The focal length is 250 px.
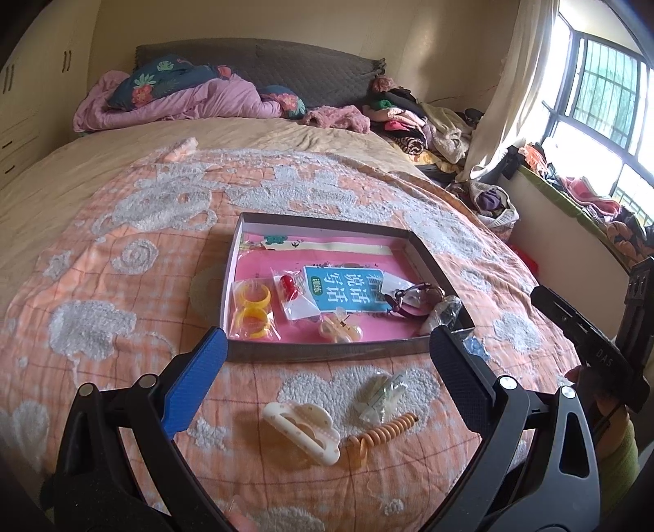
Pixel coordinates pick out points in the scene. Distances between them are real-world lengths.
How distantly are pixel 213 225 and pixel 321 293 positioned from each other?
215mm

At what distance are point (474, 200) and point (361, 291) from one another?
4.800 feet

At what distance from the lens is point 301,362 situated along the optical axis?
24.2cm

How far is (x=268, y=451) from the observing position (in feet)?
0.554

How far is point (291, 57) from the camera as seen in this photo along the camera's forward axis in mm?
1479

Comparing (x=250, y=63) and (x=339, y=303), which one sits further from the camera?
(x=250, y=63)

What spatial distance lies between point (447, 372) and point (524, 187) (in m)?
2.049

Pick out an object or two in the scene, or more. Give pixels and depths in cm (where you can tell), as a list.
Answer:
- purple quilt (180, 100): 100.5 cm
- dark red bracelet (409, 301)
- orange spiral tie (380, 434)
- bagged red bead (288, 284): 29.3 cm
- clear bagged clip (380, 395)
- clear bow clip (340, 330)

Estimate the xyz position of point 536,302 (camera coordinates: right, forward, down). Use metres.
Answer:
(0.167, 0.147, 0.032)

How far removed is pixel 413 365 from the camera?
0.270 m

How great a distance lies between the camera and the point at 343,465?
0.170 meters

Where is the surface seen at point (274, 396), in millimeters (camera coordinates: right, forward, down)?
(-49, 209, 126)

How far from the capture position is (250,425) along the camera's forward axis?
0.183 m

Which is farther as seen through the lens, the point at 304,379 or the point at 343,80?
the point at 343,80

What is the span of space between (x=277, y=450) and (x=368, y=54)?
2.490m

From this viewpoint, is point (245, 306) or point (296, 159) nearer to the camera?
point (245, 306)

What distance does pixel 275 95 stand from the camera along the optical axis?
4.141 feet

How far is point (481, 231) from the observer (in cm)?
62.4
